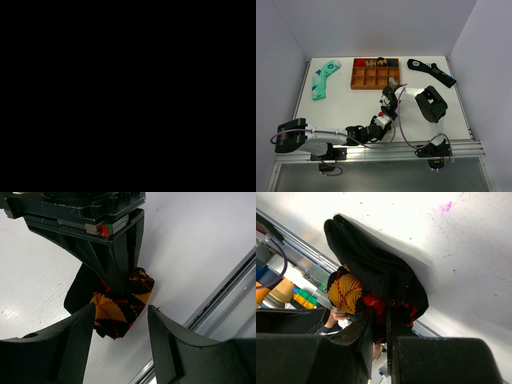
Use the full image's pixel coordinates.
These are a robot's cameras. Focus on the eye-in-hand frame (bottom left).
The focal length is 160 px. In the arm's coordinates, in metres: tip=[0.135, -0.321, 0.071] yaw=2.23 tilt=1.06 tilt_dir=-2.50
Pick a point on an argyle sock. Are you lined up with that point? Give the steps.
Argyle sock: pixel (120, 306)
Spot straight below the gripper: (121, 309)
Error right in the picture ~ -0.001 m
Error up in the picture ~ 0.003 m
Picture right, in the arm's axes = (cos(yaw), sin(yaw)) = (cos(2.23), sin(2.23)) = (-0.612, 0.790)
Picture up, in the arm's axes = (-sin(yaw), cos(yaw)) = (-0.790, -0.612)
Move = error right * picture right + error up * picture up = -0.001 * (-0.612, 0.790) + 0.003 * (-0.790, -0.612) = (-0.002, -0.003) m
New position = tip + move = (0.135, -0.321) + (-0.002, -0.003) = (0.133, -0.324) m
Distance to move = sqrt((-0.002)**2 + (-0.003)**2) = 0.004 m
Lined up (within 0.02 m)? 0.004 < 0.02, so yes
